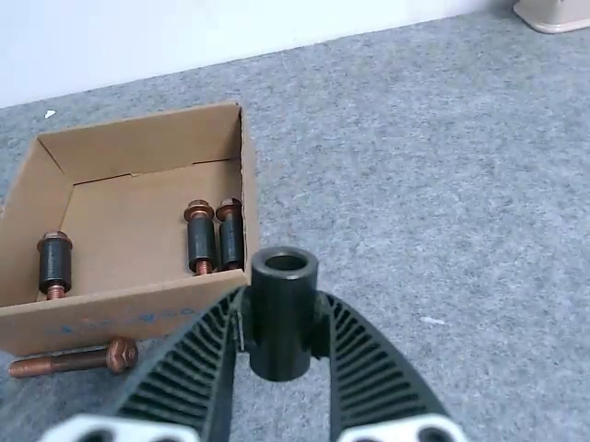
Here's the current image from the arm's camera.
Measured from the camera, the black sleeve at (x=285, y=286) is 10.0 cm away.
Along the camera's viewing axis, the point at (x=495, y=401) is 20.8 cm out.
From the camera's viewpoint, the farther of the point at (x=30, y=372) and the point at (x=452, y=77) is the point at (x=452, y=77).
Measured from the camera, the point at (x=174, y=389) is 8.4 cm away.
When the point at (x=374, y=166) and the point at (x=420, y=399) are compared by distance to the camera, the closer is the point at (x=420, y=399).
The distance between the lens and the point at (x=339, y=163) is 32.7 cm.
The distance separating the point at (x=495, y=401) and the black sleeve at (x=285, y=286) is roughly 16.4 cm.
